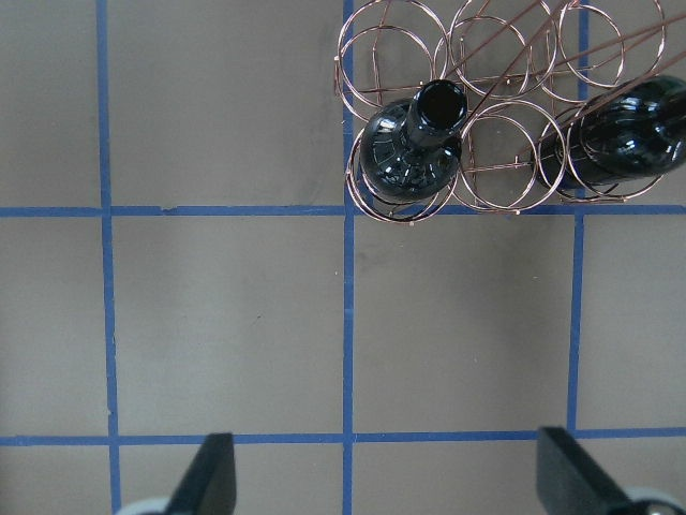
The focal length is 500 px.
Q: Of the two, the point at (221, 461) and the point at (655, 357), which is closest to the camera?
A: the point at (221, 461)
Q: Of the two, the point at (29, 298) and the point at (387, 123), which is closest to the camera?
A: the point at (387, 123)
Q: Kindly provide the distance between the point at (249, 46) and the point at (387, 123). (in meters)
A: about 0.233 m
